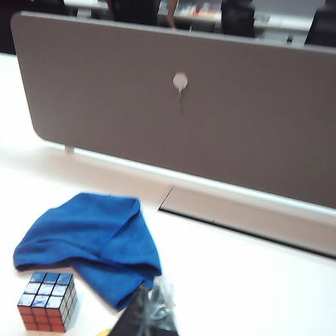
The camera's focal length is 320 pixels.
Say whether the arm needs to shift left or right to align with the cube located at [47, 302]. -> left
how far do the fingers have to go forward to get to the cube located at [47, 302]
Use mm. Just the number. -> 206
Which way, up or down in its own camera frame, should the end effector shift to point directly at the cube located at [47, 302]? -> down
